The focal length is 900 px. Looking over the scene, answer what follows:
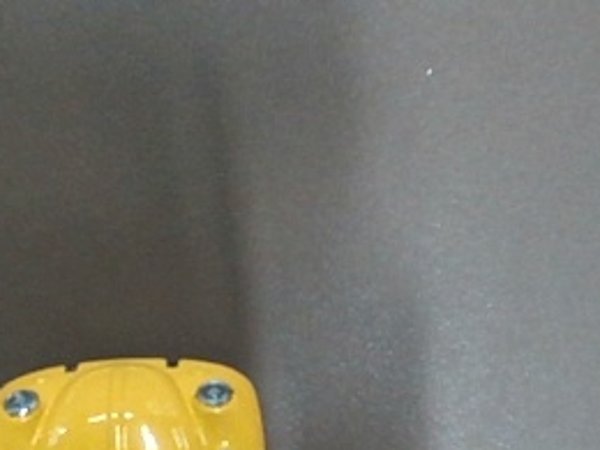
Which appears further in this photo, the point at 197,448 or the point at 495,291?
the point at 495,291

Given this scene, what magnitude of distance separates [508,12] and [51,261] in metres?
0.087

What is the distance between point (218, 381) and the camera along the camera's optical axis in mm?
142

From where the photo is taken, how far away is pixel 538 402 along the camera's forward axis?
6.22 inches

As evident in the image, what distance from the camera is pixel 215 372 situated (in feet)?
0.470

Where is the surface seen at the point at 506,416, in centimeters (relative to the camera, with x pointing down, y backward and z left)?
(3.4, -15.7, -3.6)

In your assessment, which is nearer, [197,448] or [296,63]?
[197,448]

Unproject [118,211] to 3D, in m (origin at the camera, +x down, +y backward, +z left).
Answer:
(-0.002, -0.150, 0.031)

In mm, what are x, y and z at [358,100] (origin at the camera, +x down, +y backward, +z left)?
(-20, -154, -9)

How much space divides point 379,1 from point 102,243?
61 millimetres

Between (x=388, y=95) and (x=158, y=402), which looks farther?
(x=388, y=95)

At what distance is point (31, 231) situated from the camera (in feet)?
0.487

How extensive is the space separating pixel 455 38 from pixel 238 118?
38 millimetres

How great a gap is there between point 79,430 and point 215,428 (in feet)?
0.071

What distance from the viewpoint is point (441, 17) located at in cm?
15.5

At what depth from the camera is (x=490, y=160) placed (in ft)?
0.513

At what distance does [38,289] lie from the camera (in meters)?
0.148

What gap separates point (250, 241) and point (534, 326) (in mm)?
51

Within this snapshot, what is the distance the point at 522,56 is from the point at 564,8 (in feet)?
0.034

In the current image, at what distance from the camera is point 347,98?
0.154 meters

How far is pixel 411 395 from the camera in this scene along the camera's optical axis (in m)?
0.156
